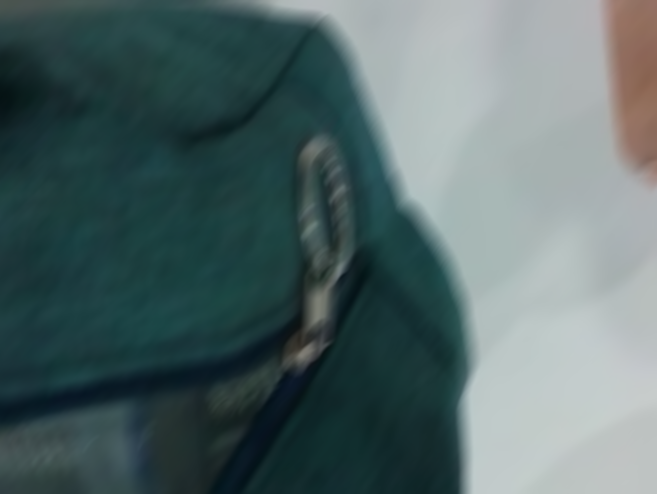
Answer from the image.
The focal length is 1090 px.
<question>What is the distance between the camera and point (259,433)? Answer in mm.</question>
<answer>206 mm.</answer>
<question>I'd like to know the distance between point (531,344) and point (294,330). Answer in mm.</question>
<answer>311 mm.</answer>
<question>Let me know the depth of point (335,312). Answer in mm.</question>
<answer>234 mm.</answer>
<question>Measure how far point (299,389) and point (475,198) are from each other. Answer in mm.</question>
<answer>235 mm.</answer>
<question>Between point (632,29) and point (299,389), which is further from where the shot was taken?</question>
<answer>Point (632,29).</answer>
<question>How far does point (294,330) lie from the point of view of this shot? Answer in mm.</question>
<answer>216 mm.</answer>
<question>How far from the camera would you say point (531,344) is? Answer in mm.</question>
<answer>509 mm.</answer>
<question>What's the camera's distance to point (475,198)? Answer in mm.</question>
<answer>437 mm.</answer>
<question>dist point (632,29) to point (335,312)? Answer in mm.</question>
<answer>1283 mm.</answer>
